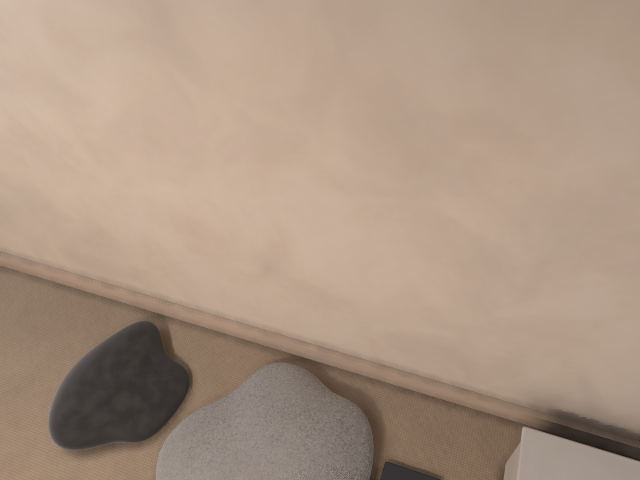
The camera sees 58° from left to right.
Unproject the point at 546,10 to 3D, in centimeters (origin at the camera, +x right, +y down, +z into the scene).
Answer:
(44.6, -45.2, 113.0)

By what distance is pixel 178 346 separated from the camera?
8.496 ft

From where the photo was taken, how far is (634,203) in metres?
1.398

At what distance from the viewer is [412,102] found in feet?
4.571

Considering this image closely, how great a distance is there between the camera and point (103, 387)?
233.4 cm

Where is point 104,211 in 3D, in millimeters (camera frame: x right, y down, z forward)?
(-842, -111, 2242)

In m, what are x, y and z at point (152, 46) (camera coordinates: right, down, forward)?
(-0.448, -0.517, 1.534)

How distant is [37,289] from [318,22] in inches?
85.02

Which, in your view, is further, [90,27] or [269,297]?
[269,297]

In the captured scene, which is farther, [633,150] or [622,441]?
[622,441]

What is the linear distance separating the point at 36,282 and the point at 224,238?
1295 millimetres

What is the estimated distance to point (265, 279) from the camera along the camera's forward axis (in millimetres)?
2221

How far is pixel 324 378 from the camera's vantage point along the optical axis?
8.126 ft

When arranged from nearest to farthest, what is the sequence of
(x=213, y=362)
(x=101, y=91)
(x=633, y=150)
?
(x=633, y=150), (x=101, y=91), (x=213, y=362)

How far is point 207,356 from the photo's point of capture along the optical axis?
2555mm

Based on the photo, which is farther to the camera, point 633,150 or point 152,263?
point 152,263

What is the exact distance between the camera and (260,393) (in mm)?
2315

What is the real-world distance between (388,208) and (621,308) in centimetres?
74.4

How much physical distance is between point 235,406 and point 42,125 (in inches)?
49.97

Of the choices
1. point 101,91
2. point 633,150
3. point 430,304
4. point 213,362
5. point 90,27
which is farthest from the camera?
point 213,362

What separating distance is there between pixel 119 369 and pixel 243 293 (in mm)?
610

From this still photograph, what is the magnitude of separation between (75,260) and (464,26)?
210.1cm

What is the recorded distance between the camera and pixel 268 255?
2092 millimetres
